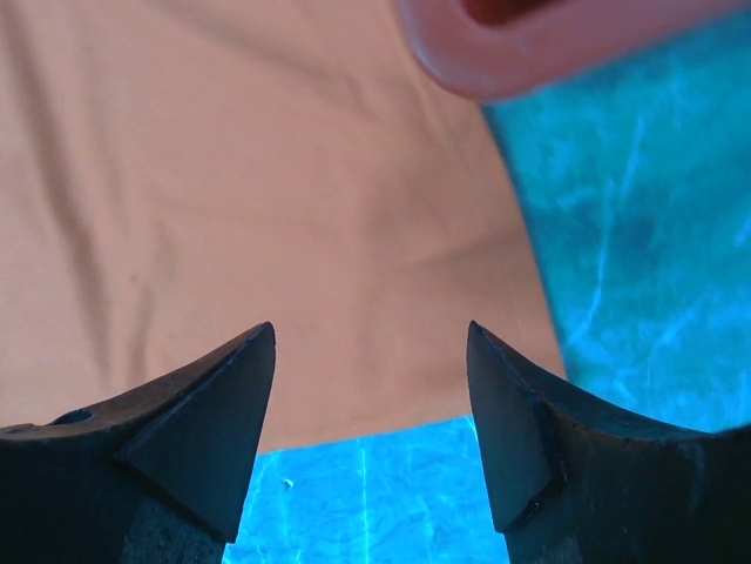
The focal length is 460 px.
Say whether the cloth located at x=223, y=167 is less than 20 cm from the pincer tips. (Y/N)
Y
